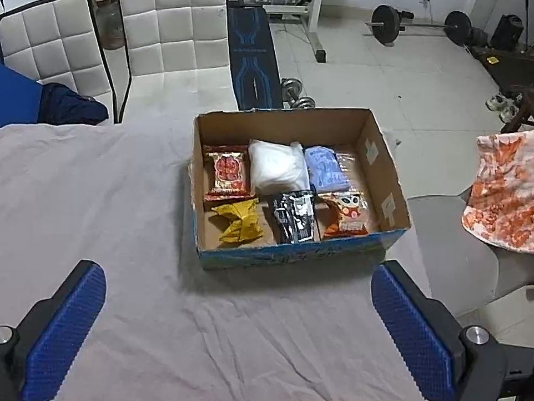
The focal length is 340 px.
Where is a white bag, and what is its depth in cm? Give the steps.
Position in the image: (276, 166)
Opposite edges: (250, 169), (305, 161)
Size in pixels = sqrt((305 - 250)^2 + (169 - 161)^2) = 56 px
True size: about 10.3 cm
Distance = focal length * true size / size in pixels = 340 * 10.3 / 56 = 62.5 cm
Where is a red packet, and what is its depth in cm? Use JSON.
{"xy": [227, 172], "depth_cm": 61.8}
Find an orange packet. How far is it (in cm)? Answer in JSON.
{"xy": [347, 214], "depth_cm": 55.3}
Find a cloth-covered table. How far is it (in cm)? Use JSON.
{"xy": [40, 210], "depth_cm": 59.5}
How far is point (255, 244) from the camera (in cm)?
57.4
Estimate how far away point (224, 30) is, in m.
1.208
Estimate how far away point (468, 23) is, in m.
2.200
